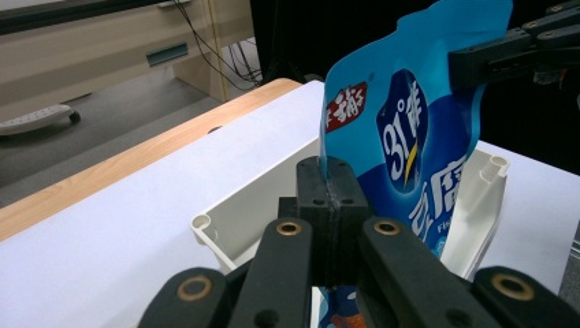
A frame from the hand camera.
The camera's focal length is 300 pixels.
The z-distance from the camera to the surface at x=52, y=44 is 109.7 centimeters.
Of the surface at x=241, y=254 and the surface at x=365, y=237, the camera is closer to the surface at x=365, y=237.
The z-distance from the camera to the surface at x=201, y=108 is 172.8 centimeters.
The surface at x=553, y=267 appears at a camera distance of 30.7 centimeters.
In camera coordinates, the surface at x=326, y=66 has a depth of 144.3 centimeters.
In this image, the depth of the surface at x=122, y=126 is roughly 160.1 centimeters.
